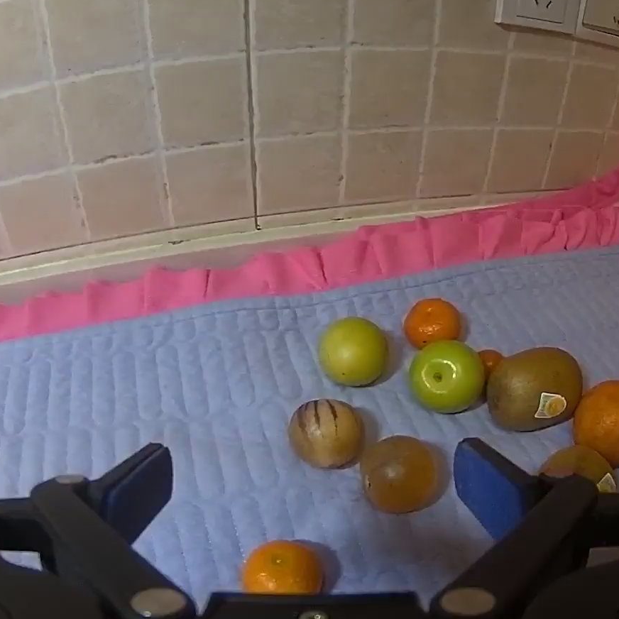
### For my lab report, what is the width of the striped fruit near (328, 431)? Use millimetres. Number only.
43

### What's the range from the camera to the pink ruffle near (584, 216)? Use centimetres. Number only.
48.3

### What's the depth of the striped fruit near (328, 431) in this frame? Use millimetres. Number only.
292

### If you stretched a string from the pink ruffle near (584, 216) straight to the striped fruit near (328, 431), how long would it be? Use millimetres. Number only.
371

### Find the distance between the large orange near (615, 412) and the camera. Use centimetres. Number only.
29.1

